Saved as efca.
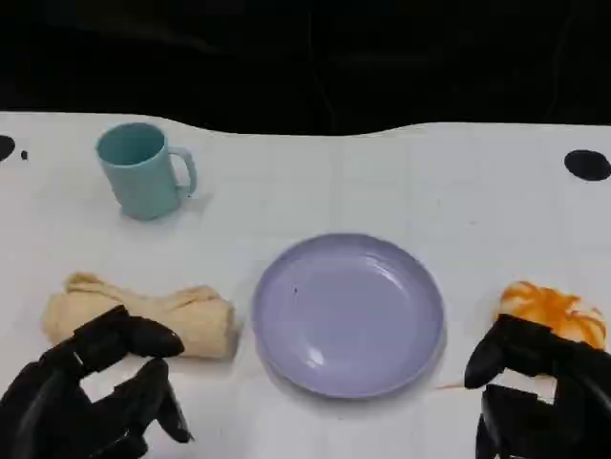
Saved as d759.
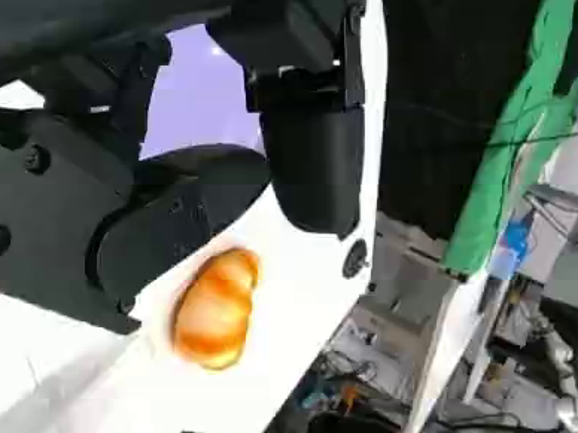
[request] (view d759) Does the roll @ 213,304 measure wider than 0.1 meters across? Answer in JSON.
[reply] {"estimate": false}
